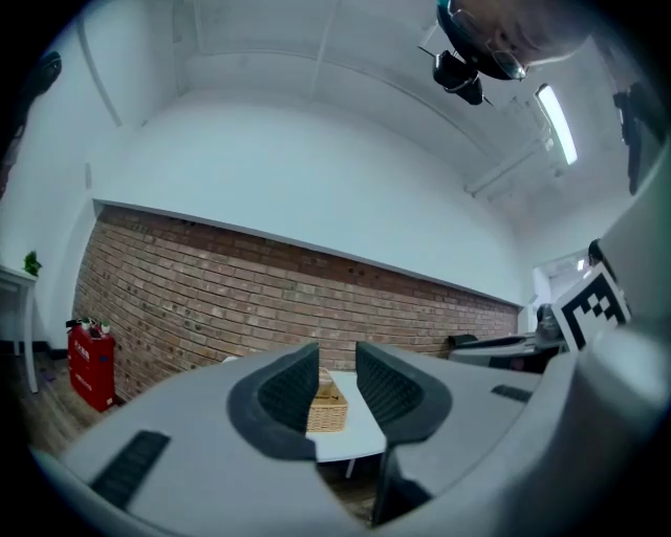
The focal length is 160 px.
Find the difference in distance from the camera, the spot at pixel [362, 169] versus the spot at pixel [263, 318]. Reply in plain English.
Roughly 11.8 inches.

Find the difference in distance from the camera, the spot at pixel [481, 290] versus the spot at pixel [360, 262]. Reply in plain English.
Roughly 6.9 inches.

Find the difference in distance from the camera, the spot at pixel [461, 208] versus the spot at pixel [469, 263]. Reply in plain English.
Roughly 8.3 inches.

How far is the spot at pixel [366, 168] from where the picture was taken? Reply in plain English.
Close to 42.6 inches.

